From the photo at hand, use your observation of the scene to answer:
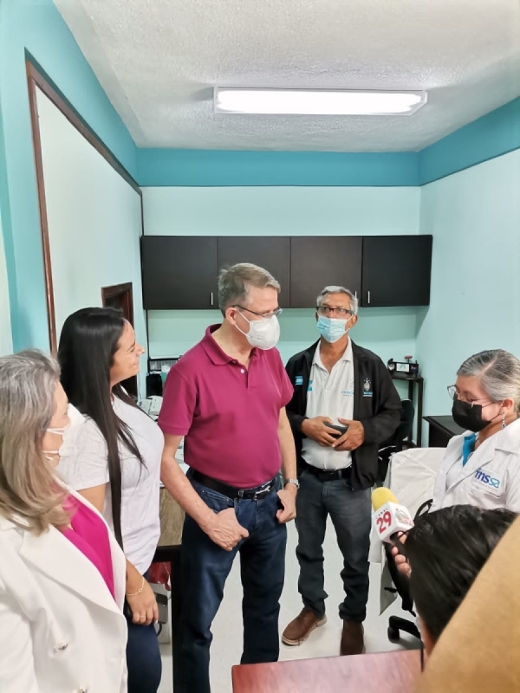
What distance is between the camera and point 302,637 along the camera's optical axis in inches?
81.0

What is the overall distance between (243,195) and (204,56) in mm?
1886

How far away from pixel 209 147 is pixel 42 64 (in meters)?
2.44

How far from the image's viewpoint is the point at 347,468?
1.92 meters

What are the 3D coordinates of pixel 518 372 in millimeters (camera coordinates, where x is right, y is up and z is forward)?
(891, -88, 1481)

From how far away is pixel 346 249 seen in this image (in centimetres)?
376

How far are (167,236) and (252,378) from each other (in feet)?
8.01

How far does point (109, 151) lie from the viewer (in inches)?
98.1

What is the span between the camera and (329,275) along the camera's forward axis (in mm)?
3775

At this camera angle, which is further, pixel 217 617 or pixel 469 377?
pixel 217 617

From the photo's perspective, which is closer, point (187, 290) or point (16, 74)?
point (16, 74)

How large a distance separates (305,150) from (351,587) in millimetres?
3401

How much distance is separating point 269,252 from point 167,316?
1.10 meters

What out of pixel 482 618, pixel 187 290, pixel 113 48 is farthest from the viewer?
pixel 187 290

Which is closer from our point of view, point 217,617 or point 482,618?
point 482,618

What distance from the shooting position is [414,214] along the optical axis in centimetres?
407

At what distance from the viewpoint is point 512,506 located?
4.31 ft

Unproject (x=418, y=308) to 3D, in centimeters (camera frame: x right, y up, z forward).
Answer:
(152, 36, 413)

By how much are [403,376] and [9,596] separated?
3.74 meters

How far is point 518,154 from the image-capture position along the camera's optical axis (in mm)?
2703

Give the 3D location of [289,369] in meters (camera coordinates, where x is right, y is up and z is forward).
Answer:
(0.14, -0.11, 2.06)

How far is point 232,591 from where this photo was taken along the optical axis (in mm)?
2449

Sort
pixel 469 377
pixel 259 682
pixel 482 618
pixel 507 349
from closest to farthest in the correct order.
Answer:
pixel 482 618 → pixel 259 682 → pixel 469 377 → pixel 507 349
